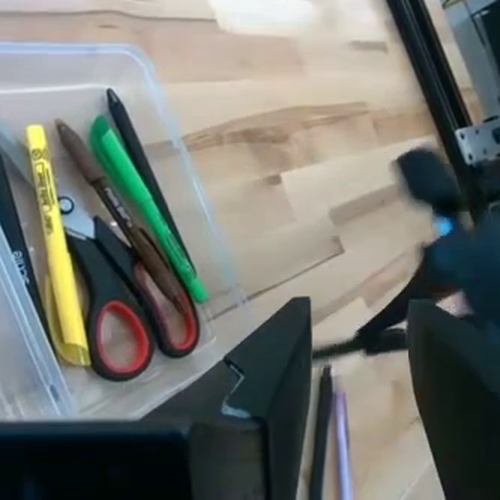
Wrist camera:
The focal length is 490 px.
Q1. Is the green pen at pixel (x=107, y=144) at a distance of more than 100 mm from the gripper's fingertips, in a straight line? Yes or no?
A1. Yes.

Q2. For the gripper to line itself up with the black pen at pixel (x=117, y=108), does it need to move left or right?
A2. Left.

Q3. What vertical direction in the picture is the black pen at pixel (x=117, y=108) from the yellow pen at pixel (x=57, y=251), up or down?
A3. Up.

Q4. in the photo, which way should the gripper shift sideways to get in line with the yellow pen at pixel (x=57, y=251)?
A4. Left.

